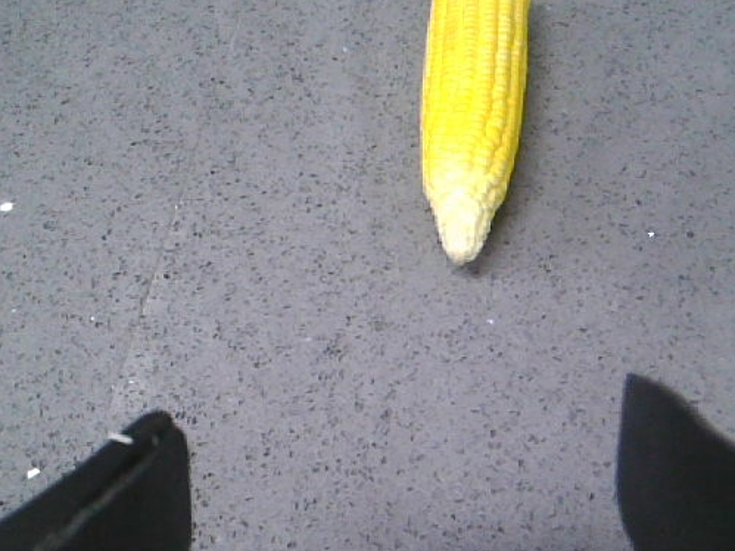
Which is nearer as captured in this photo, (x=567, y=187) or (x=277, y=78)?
(x=567, y=187)

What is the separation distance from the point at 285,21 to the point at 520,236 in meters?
0.193

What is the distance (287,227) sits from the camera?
0.335m

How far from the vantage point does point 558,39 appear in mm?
396

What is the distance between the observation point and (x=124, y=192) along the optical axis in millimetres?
348

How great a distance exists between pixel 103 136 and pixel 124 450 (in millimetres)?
301

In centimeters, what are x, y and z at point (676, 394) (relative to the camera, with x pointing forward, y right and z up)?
(27.8, 11.9, -4.6)

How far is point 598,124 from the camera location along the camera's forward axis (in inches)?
14.21

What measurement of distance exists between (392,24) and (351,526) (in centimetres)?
27.5

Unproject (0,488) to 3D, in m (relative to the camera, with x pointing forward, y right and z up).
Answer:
(0.276, -0.134, -0.078)

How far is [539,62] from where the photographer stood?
38.7cm

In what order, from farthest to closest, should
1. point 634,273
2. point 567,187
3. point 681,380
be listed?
point 567,187 > point 634,273 > point 681,380

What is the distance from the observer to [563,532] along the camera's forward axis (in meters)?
0.256

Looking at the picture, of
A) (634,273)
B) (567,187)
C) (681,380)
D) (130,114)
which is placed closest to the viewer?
(681,380)

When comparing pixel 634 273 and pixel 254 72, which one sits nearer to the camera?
pixel 634 273

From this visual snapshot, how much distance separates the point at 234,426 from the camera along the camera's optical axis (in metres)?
0.284

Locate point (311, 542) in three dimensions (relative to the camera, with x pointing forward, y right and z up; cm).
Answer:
(25.9, -2.0, -9.4)

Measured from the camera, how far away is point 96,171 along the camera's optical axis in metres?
0.356

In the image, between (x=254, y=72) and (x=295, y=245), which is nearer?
(x=295, y=245)

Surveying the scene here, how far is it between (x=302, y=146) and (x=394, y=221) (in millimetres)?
65

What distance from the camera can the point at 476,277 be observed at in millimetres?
316

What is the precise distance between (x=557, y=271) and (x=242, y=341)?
0.138 m

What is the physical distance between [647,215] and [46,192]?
28.1 centimetres
